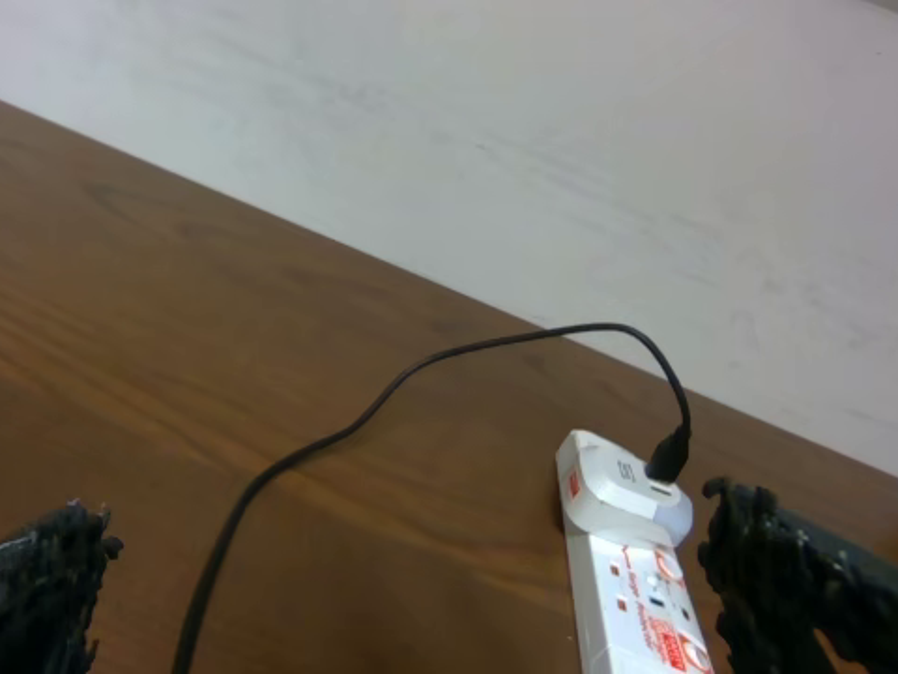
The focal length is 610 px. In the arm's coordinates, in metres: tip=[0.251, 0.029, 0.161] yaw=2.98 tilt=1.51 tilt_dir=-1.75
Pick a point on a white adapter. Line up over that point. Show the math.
White adapter: pixel (618, 482)
Going straight down, the gripper lands: below the image
Offset right in the image ≈ 0.170 m
Offset up in the image ≈ 0.190 m
Image right, in the arm's axes = (cos(yaw), sin(yaw)) = (cos(2.98), sin(2.98)) = (-0.987, 0.161)
Image up, in the arm's axes = (-sin(yaw), cos(yaw)) = (-0.161, -0.987)
Move = offset right × image right + offset up × image up = 0.170 × (-0.987, 0.161) + 0.190 × (-0.161, -0.987) = (-0.198, -0.160) m
New position = tip + move = (0.251, 0.029) + (-0.198, -0.160) = (0.053, -0.131) m
Distance to move = √((-0.198)² + (-0.160)²) = 0.255 m
Lined up before moving (within 0.02 m)? 0.255 ≥ 0.02, so no
